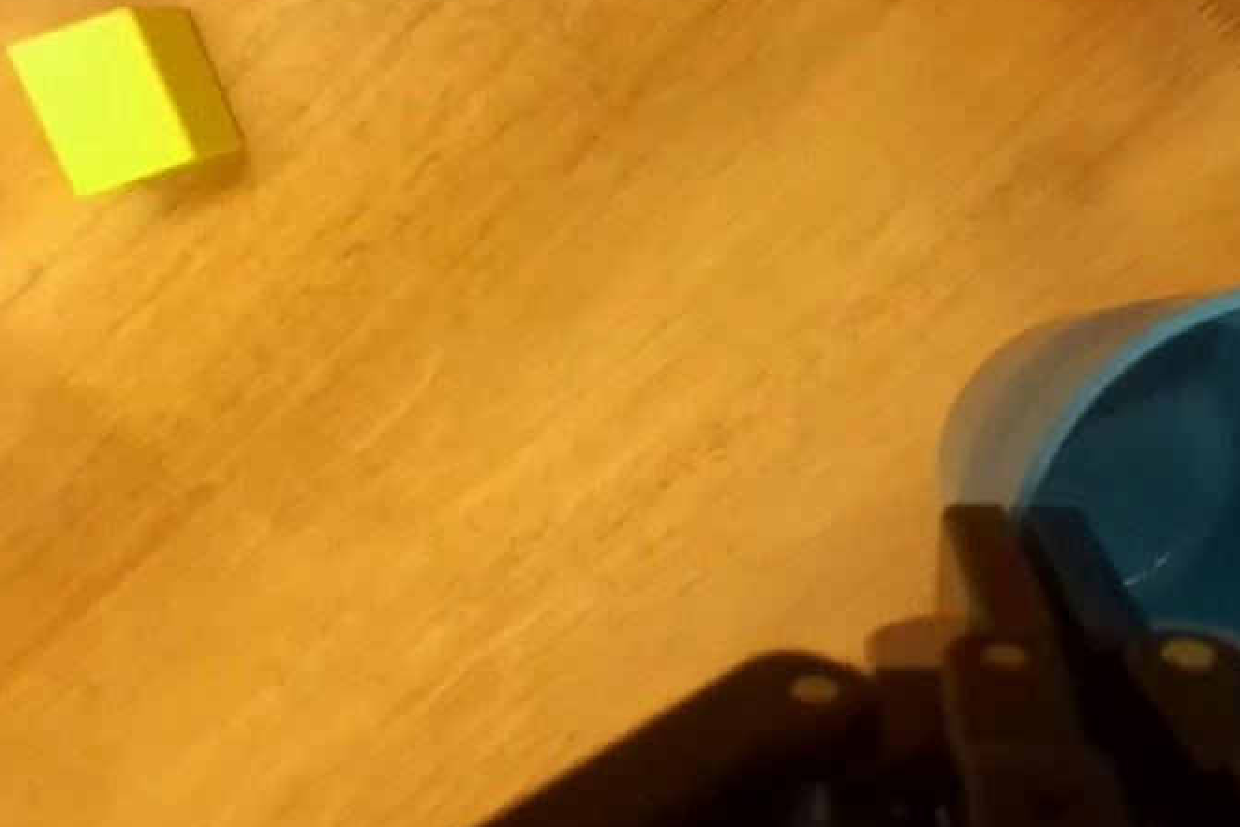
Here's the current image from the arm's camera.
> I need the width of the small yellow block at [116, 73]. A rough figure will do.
About 4 cm across.
